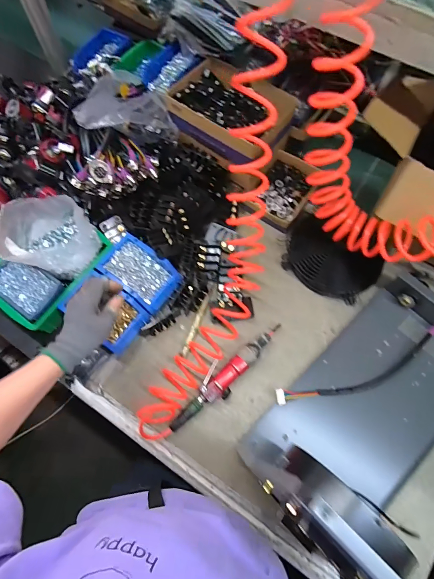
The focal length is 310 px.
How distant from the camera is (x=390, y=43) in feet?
1.550

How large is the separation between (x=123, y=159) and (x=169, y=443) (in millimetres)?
626

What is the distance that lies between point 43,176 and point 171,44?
0.506m

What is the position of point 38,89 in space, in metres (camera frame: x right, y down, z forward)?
(-0.427, -0.473, 0.762)

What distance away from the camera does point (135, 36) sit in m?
0.938

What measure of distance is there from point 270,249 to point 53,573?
2.114 feet

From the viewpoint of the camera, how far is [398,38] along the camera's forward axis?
0.464m

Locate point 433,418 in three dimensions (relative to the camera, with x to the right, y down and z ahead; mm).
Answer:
(420, 253, 612)

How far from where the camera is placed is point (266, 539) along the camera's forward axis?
0.542 meters

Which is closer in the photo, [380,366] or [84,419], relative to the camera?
[380,366]

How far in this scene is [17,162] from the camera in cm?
71.7

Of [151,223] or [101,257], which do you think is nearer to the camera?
[101,257]

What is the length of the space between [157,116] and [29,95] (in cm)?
33.6

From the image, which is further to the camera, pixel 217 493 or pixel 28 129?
pixel 28 129

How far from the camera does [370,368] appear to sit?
2.136ft

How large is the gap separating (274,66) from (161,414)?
1.933 ft

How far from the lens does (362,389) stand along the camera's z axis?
0.641 metres

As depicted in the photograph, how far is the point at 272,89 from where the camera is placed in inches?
29.69

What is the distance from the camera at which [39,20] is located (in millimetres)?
802

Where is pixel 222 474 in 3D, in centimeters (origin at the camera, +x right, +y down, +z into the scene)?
(1.0, 36.1, 58.6)

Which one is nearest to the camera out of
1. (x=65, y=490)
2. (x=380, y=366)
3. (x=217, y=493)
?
(x=217, y=493)

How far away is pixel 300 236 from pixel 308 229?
0.072 feet

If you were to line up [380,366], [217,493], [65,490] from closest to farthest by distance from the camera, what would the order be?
[217,493] → [380,366] → [65,490]
